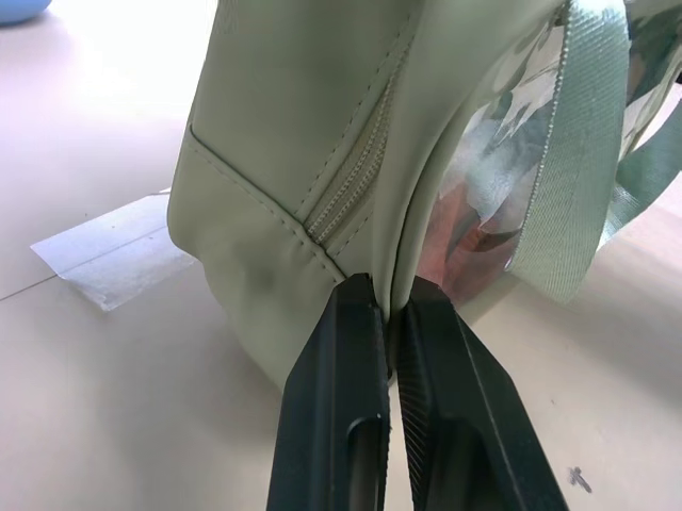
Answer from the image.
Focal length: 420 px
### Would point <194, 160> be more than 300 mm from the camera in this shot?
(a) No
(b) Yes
a

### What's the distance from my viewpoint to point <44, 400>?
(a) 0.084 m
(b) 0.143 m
b

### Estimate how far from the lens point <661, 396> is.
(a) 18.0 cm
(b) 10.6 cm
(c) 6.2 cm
a

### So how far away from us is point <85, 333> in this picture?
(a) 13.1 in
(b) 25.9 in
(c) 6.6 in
c

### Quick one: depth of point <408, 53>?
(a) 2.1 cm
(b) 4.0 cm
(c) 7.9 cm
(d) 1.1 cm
c

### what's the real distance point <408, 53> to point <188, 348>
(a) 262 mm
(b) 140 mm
b

